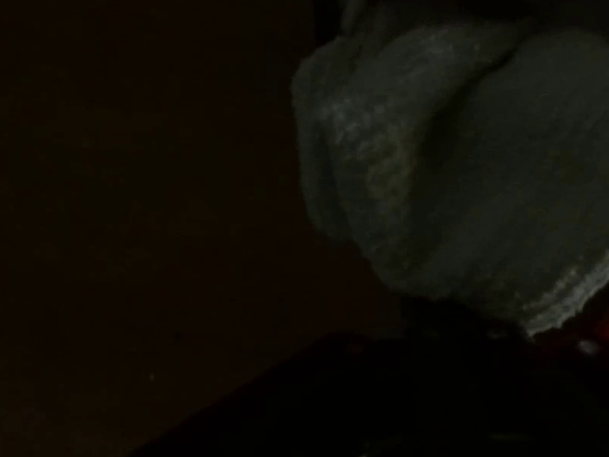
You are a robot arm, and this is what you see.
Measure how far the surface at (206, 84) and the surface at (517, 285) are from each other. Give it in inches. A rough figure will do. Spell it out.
eight inches
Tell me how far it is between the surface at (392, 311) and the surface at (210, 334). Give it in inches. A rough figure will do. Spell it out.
four inches
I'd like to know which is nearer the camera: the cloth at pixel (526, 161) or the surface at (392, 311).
the cloth at pixel (526, 161)
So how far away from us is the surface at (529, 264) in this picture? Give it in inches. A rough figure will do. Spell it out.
five inches
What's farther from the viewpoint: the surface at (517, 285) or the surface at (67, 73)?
the surface at (67, 73)
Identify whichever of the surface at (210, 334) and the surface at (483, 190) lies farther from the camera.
the surface at (210, 334)
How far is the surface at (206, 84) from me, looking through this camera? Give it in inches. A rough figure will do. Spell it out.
twelve inches
